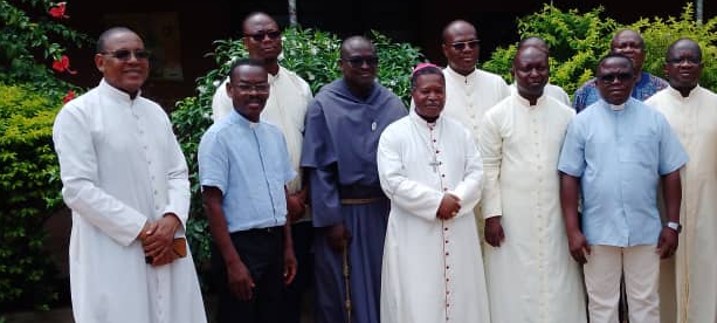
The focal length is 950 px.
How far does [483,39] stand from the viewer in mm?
10240

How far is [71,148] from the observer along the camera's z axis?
3.67m

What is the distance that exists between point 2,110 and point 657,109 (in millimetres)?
3630

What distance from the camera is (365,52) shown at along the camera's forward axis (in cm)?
468

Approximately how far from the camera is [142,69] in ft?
12.6

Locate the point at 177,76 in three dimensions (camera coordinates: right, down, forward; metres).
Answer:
(-1.80, -0.84, 9.72)

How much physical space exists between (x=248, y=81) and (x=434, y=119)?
943 millimetres

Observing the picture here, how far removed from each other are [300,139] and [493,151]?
3.25 feet

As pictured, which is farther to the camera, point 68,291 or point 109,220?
point 68,291

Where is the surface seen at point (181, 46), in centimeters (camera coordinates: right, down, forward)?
(-174, -114, 968)

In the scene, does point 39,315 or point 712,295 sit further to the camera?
point 39,315

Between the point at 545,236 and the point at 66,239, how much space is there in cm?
361

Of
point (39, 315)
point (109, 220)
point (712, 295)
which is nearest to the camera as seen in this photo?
point (109, 220)

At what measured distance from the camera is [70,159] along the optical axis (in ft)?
12.0

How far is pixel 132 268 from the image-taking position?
3.75m

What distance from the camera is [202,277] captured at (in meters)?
5.84

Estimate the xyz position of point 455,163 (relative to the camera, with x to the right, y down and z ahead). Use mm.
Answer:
(472, 8, 4603)

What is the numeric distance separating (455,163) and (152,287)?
5.14 ft

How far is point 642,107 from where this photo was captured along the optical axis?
4574mm

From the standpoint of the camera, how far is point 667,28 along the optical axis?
6.52 metres

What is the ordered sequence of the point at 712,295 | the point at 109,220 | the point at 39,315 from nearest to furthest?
the point at 109,220, the point at 712,295, the point at 39,315

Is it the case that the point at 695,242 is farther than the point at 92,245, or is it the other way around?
the point at 695,242

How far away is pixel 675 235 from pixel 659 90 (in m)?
1.01
